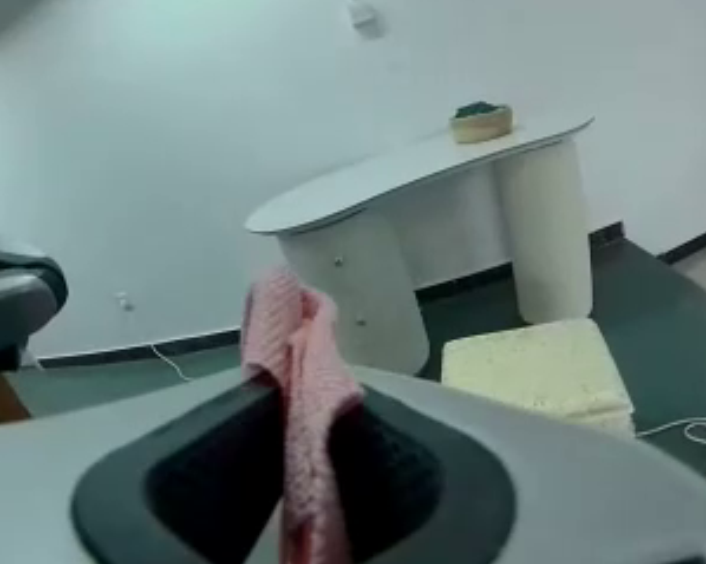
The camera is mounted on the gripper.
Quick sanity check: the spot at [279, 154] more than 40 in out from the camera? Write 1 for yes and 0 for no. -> 1
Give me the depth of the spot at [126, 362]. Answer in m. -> About 2.089 m
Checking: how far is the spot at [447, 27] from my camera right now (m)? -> About 1.208 m
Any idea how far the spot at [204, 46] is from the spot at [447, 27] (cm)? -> About 107.3 cm
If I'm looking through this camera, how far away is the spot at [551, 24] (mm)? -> About 1187 mm
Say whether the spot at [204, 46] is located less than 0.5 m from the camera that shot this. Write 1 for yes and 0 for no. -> 0
